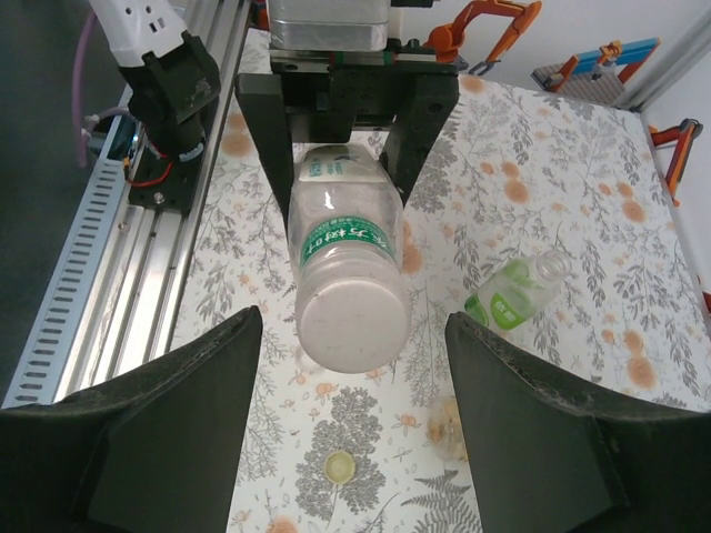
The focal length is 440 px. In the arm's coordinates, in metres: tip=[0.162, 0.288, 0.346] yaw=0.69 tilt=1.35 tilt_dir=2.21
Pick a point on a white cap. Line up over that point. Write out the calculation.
White cap: at (353, 315)
Going straight down, the gripper lands at: (352, 320)
Gap right in the image: about -0.001 m
Gap up in the image: about 0.000 m
Image right, in the arm's axes = (cos(yaw), sin(yaw)) = (cos(0.69), sin(0.69)) = (0.771, 0.637)
Image up, in the arm's axes = (-sin(yaw), cos(yaw)) = (-0.637, 0.771)
Move = gap right * image right + gap up * image up = -0.001 * (0.771, 0.637) + 0.000 * (-0.637, 0.771) = (-0.001, -0.001) m
Target = tip + move = (0.162, 0.288) + (-0.001, -0.001) = (0.161, 0.287) m
Distance to move = sqrt((-0.001)^2 + (-0.001)^2) = 0.001 m
Lined up before the move (within 0.02 m)? 0.001 < 0.02, so yes
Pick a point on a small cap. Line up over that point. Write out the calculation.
Small cap: at (339, 466)
Going straight down, the gripper lands at: (352, 320)
Gap right in the image: about 0.062 m, ignoring height (the point only appears left of the landing spot because of the viewpoint)
Gap up in the image: about -0.033 m
Image right, in the arm's axes = (cos(yaw), sin(yaw)) = (cos(0.69), sin(0.69)) = (0.771, 0.637)
Image up, in the arm's axes = (-sin(yaw), cos(yaw)) = (-0.637, 0.771)
Move = gap right * image right + gap up * image up = 0.062 * (0.771, 0.637) + (-0.033) * (-0.637, 0.771) = (0.069, 0.014) m
Target = tip + move = (0.162, 0.288) + (0.069, 0.014) = (0.231, 0.302) m
Distance to move = sqrt(0.069^2 + 0.014^2) = 0.070 m
Lined up before the move (within 0.02 m)? 0.070 >= 0.02, so no
